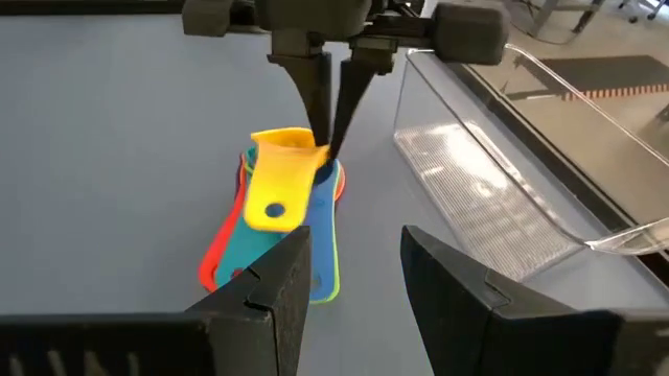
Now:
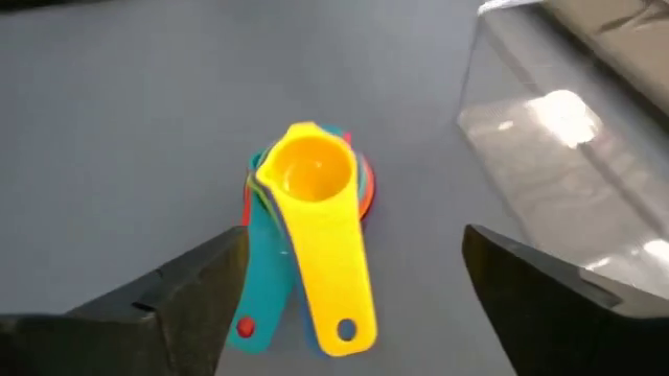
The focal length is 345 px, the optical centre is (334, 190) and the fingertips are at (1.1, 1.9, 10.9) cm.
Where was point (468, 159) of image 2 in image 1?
[402, 165]
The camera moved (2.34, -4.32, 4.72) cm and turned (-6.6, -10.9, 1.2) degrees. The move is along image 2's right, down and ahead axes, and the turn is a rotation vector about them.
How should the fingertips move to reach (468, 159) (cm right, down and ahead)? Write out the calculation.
Same point in image 1: (402, 165)
Lens distortion: small
With the camera's turn undone = (402, 165) rotated by (6.6, 10.9, -1.2) degrees = (475, 119)
Shift in y = 119 − 159 = -40 px
Pixels from centre = 119 − 190 = -71 px
Depth = (focal length × move down − pixels from centre × move ahead) ÷ shift = (345 × (-4.32) − (-71) × 4.72) ÷ (-40) = (-1490.4 − (-335.12)) ÷ (-40) = -1155.28 ÷ (-40) = 28.9 cm
Right of the camera ≈ 11.4 cm
Down from the camera ≈ -2.7 cm
From the fingertips = (right, down, depth) − fingertips = (11.4, -2.7, 28.9) − (1.1, 1.9, 10.9) = (10.3, -4.6, 18.0) cm
Would the fingertips close on that exact spot? no
